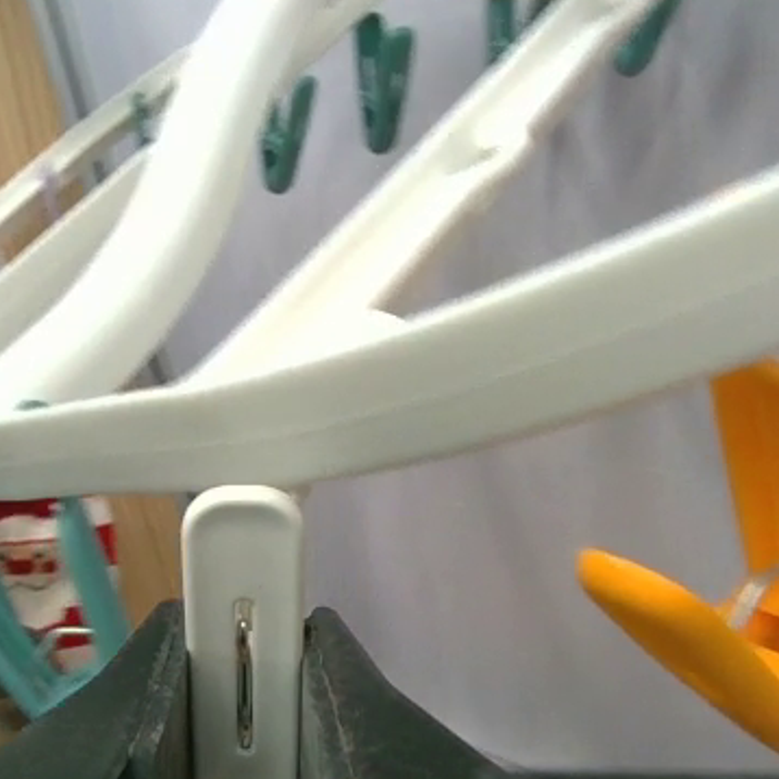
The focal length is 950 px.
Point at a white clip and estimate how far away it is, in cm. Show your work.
Position in the image: (244, 542)
Endpoints: (189, 657), (300, 654)
Size in the image = √((300 − 189)² + (657 − 654)²) = 111 px
Physical size ≈ 1.4 cm
Distance from the camera = focal length × physical size / size in the image = 950 × 1.4 / 111 = 12.0 cm
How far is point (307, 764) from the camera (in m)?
0.12
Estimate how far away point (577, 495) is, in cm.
51.8
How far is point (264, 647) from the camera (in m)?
0.12
